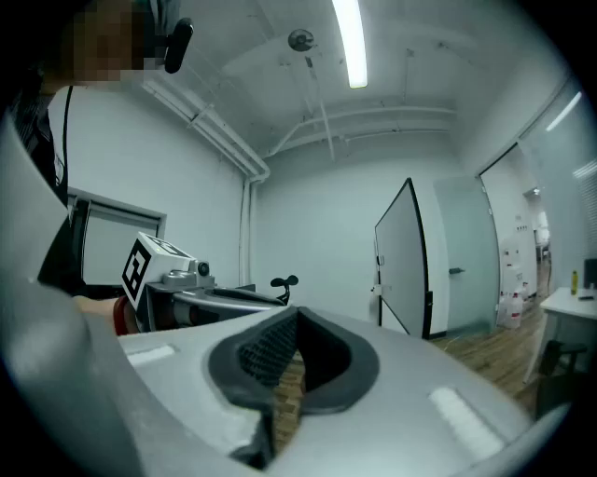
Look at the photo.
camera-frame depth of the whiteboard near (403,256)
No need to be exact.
about 0.8 m
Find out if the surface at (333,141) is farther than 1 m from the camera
yes
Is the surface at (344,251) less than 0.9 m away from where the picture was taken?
no
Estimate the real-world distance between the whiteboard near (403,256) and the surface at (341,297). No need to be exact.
about 1.3 m
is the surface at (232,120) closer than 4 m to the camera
yes
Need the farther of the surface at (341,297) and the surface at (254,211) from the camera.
the surface at (254,211)
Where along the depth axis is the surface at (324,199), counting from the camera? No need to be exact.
about 2.2 m
